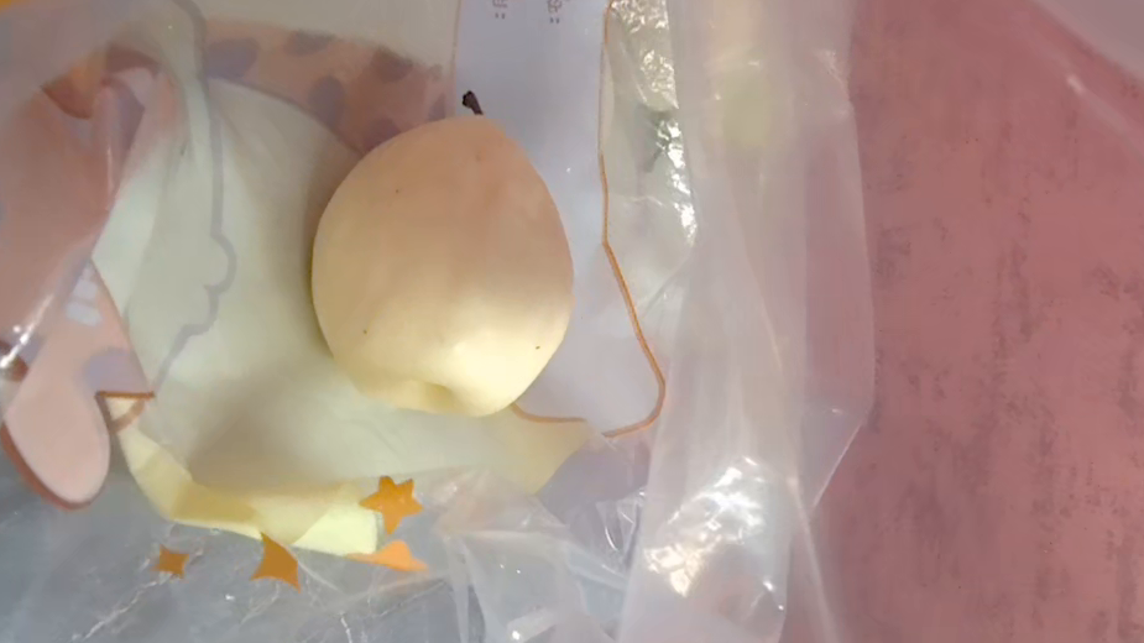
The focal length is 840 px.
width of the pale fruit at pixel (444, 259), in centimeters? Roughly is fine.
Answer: 7cm
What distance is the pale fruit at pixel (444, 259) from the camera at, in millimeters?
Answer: 221mm
